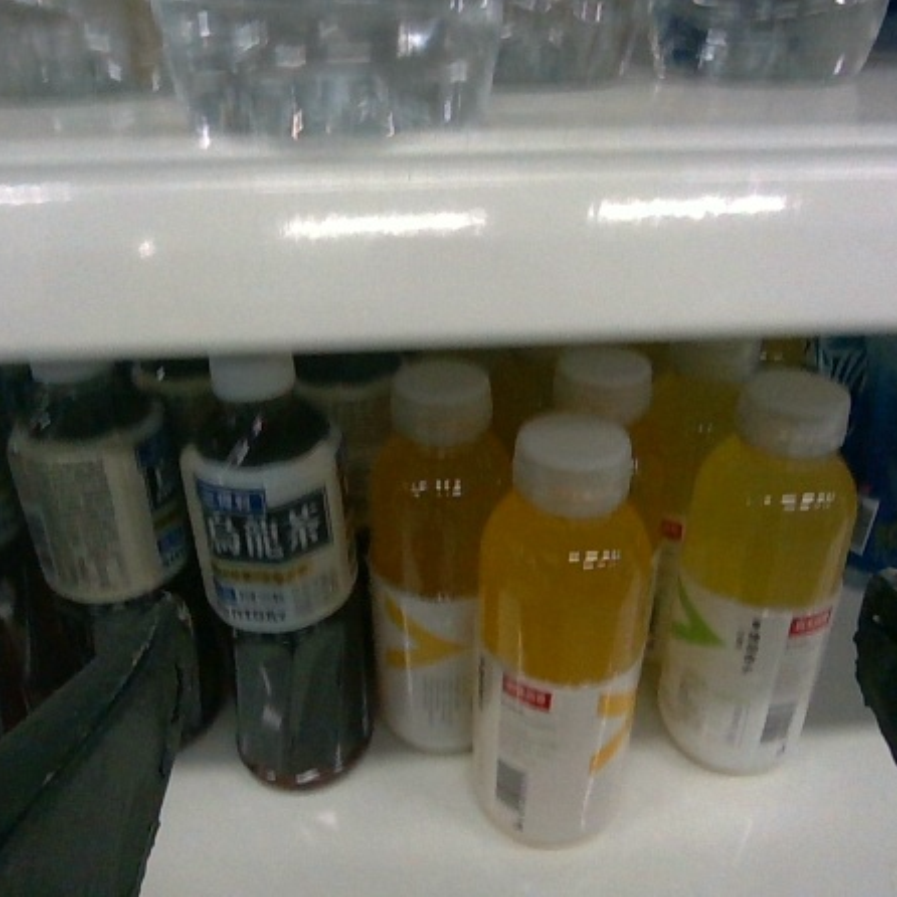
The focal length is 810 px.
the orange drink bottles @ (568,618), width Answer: Roughly 6.4 cm.
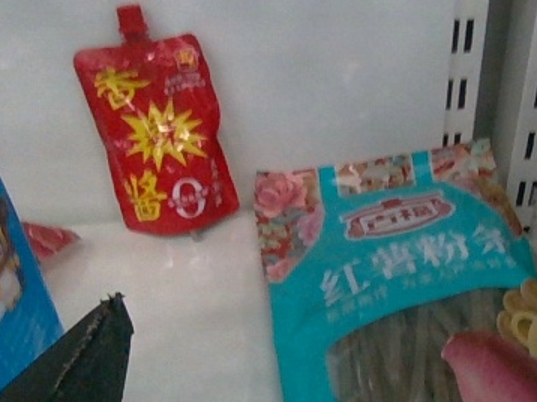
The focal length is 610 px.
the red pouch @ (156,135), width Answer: Roughly 9.0 cm.
